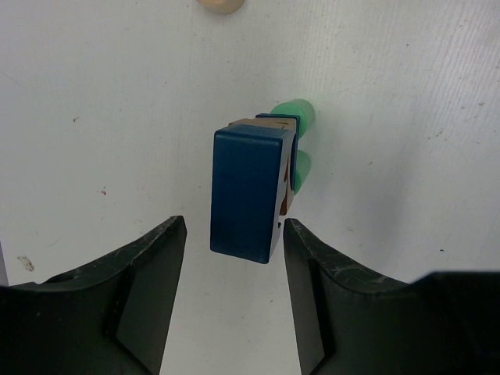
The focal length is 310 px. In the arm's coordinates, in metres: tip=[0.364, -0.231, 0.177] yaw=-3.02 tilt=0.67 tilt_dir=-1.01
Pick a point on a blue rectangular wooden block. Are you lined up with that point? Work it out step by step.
Blue rectangular wooden block: pixel (245, 195)
Spot straight below the gripper: (233, 225)
Error right in the image ≈ 0.008 m
Error up in the image ≈ 0.018 m
Image right, in the arm's axes = (cos(yaw), sin(yaw)) = (cos(-3.02), sin(-3.02)) = (-0.993, -0.121)
Image up, in the arm's axes = (-sin(yaw), cos(yaw)) = (0.121, -0.993)
Move = error right · image right + error up · image up = 0.008 · (-0.993, -0.121) + 0.018 · (0.121, -0.993) = (-0.006, -0.019) m
New position = tip + move = (0.364, -0.231) + (-0.006, -0.019) = (0.358, -0.250) m
Distance to move = √((-0.006)² + (-0.019)²) = 0.01992 m
Lined up (within 0.02 m)? 0.01992 < 0.02, so yes
